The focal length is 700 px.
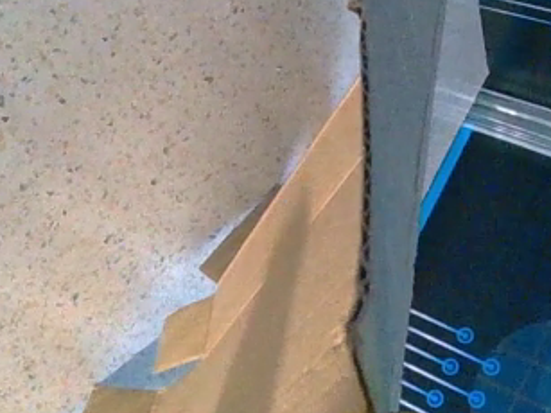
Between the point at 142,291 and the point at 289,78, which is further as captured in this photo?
the point at 289,78

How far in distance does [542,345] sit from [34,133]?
571mm

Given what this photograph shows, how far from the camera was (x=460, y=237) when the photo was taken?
0.774 metres

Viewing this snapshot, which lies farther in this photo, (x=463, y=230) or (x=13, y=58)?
(x=463, y=230)

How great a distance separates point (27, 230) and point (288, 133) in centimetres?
19.3

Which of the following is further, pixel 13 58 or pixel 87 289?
pixel 87 289

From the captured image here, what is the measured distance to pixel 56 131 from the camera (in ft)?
1.010

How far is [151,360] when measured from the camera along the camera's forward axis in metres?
0.426

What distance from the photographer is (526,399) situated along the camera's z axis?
680 millimetres

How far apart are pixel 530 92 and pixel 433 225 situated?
186mm

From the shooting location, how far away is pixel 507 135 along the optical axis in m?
0.791

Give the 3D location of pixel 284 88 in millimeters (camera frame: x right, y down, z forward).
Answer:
(7, -73, 437)

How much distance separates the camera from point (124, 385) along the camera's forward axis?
0.413 meters

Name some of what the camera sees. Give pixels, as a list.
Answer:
- paper box [397, 128]

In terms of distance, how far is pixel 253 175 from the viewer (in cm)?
44.6

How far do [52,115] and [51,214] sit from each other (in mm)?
46

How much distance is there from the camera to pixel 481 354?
2.341 ft

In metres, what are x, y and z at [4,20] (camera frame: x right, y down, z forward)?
(-0.098, -0.068, 0.269)
